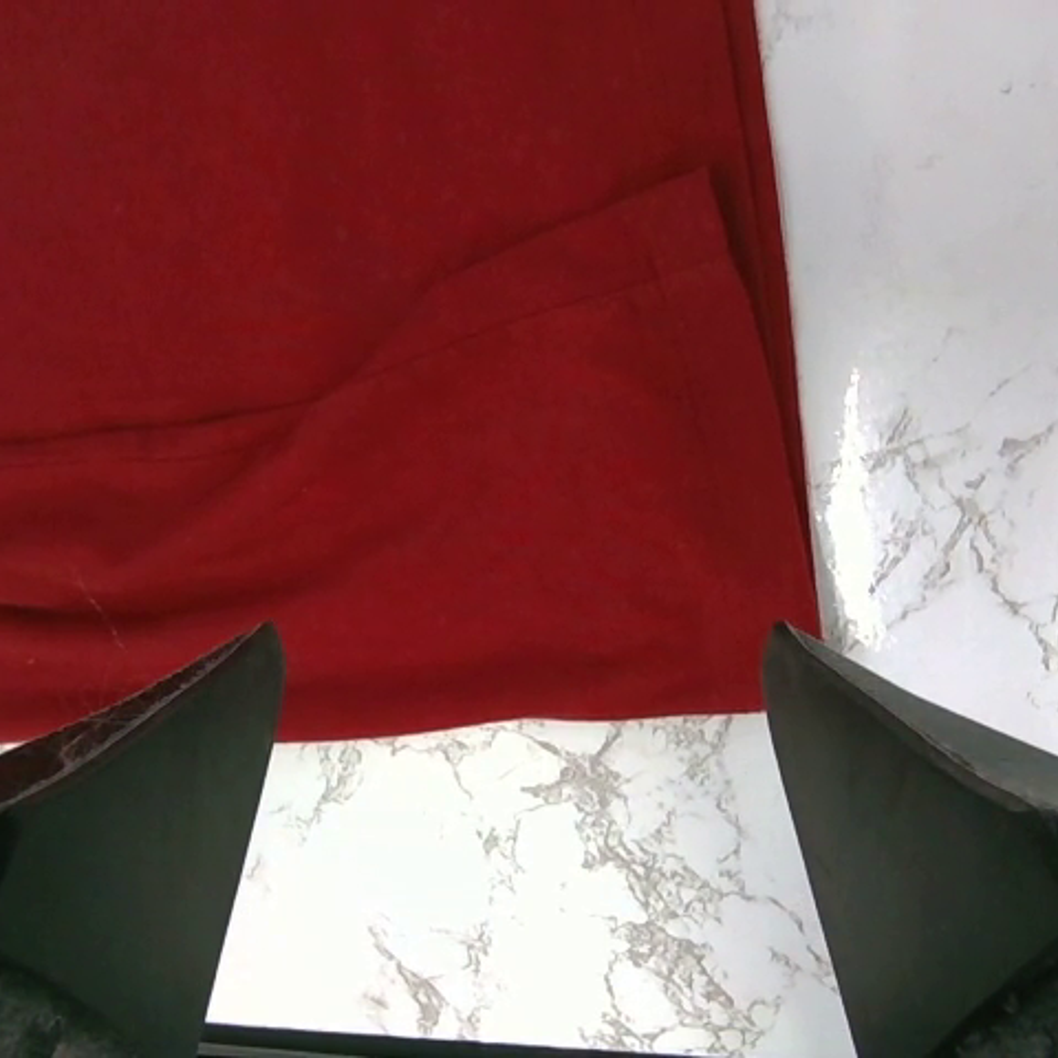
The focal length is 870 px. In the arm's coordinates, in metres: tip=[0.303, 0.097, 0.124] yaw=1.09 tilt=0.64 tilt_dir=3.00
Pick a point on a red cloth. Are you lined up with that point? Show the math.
Red cloth: at (329, 320)
Going straight down, the gripper lands at: (610, 506)
Offset right in the image ~ -0.085 m
Offset up in the image ~ 0.053 m
Image right, in the arm's axes = (cos(yaw), sin(yaw)) = (cos(1.09), sin(1.09)) = (0.462, 0.887)
Image up, in the arm's axes = (-sin(yaw), cos(yaw)) = (-0.887, 0.462)
Move = offset right * image right + offset up * image up = -0.085 * (0.462, 0.887) + 0.053 * (-0.887, 0.462) = (-0.086, -0.051) m
Target = tip + move = (0.303, 0.097) + (-0.086, -0.051) = (0.217, 0.046) m
Distance to move = sqrt((-0.086)**2 + (-0.051)**2) = 0.100 m
Lined up (within 0.02 m)? 0.100 >= 0.02, so no
